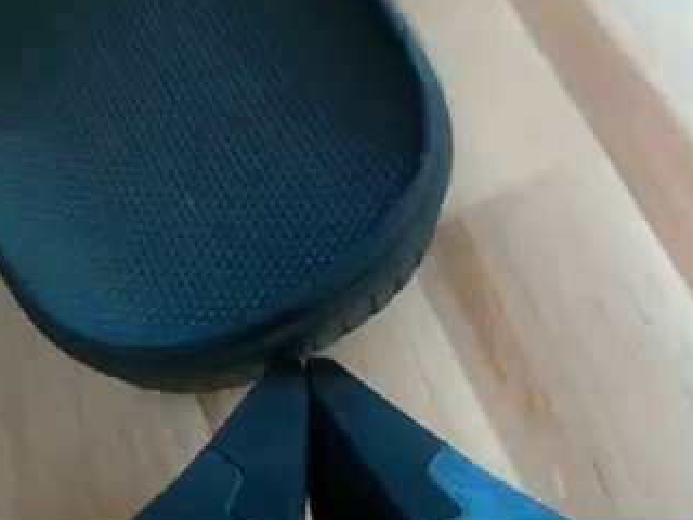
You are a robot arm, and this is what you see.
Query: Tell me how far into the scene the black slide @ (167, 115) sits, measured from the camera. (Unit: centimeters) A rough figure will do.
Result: 13 centimeters
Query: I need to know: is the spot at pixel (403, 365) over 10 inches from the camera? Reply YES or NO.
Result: NO
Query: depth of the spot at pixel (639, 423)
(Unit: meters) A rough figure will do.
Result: 0.13 meters
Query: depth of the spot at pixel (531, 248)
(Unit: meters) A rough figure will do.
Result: 0.14 meters
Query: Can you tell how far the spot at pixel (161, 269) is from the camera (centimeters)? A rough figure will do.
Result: 12 centimeters
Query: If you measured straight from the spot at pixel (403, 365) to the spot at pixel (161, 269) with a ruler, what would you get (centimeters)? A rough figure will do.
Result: 5 centimeters
